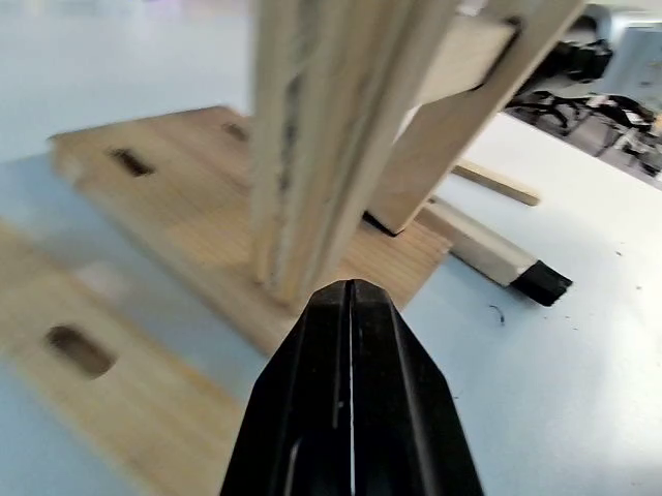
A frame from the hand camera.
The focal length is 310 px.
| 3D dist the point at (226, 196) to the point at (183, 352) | 97 mm |
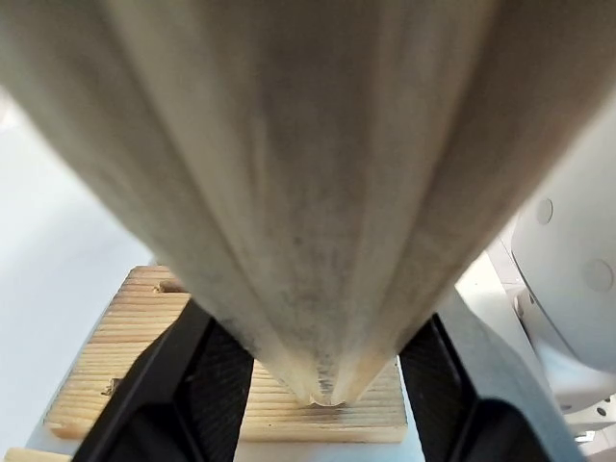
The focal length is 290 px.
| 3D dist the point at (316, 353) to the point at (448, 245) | 42 mm |
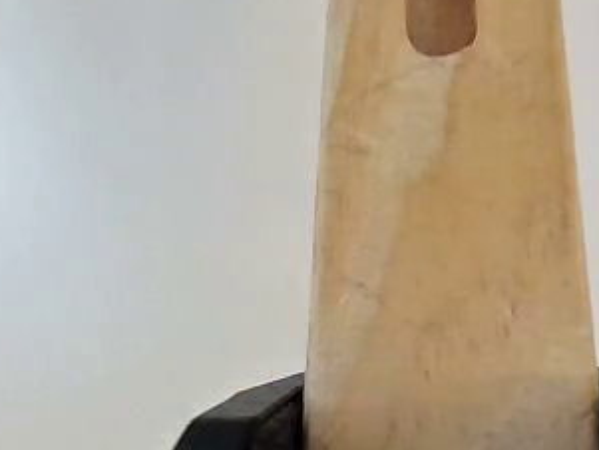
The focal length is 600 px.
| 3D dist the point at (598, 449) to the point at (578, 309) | 20 mm |
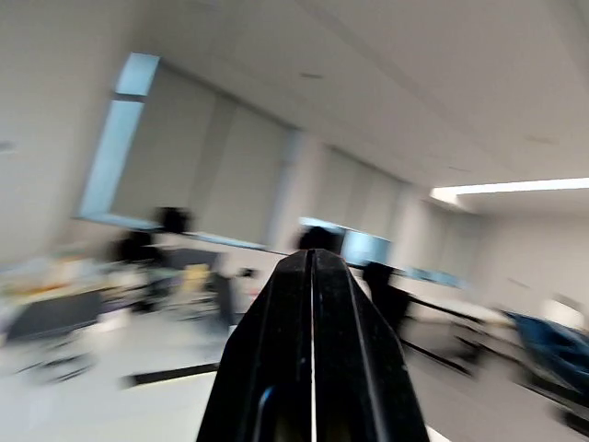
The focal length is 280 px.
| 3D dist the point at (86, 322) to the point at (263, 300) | 887 mm |
